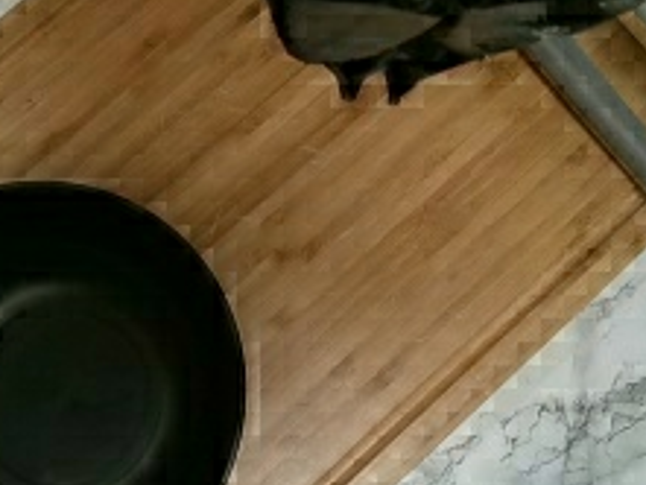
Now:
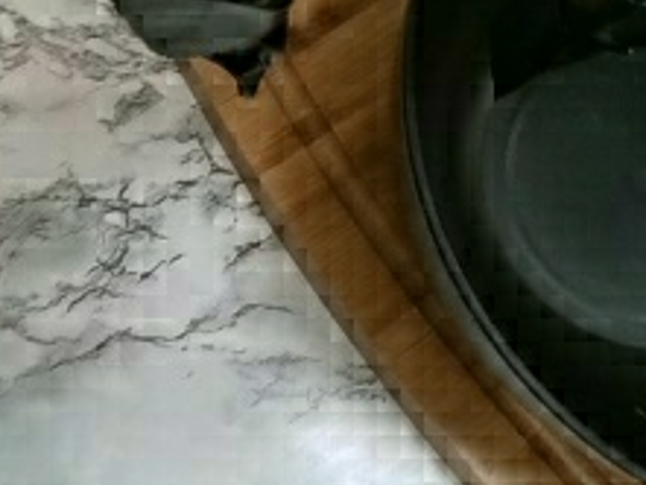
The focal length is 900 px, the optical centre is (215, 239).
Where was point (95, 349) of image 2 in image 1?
out of view
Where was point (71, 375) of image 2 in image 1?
out of view
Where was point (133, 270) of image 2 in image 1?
out of view
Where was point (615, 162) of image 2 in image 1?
[47, 387]
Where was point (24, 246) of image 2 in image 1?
out of view
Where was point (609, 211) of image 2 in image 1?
[43, 419]
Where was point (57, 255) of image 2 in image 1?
out of view
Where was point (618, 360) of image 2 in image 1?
out of view
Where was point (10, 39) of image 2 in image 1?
out of view
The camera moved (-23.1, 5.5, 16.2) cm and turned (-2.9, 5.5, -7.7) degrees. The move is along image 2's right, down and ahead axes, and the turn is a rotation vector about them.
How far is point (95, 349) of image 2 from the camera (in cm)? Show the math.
In image 1: out of view, so can't triangulate
Depth by eye ≈ 24.5 cm
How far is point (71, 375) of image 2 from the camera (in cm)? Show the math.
In image 1: out of view, so can't triangulate
Depth by eye ≈ 24.3 cm
